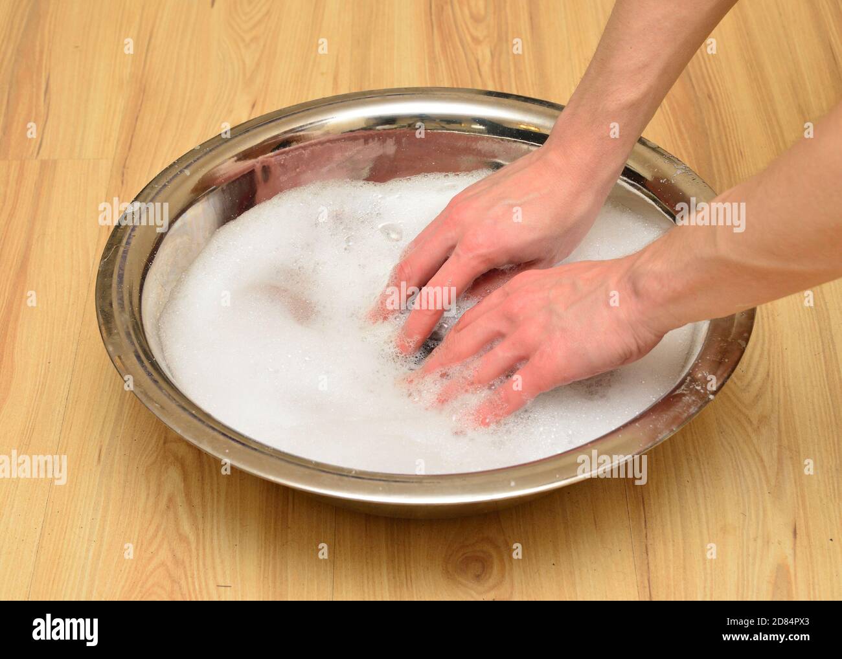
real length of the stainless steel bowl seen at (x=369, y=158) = 48 centimetres
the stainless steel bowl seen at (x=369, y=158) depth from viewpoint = 122 centimetres
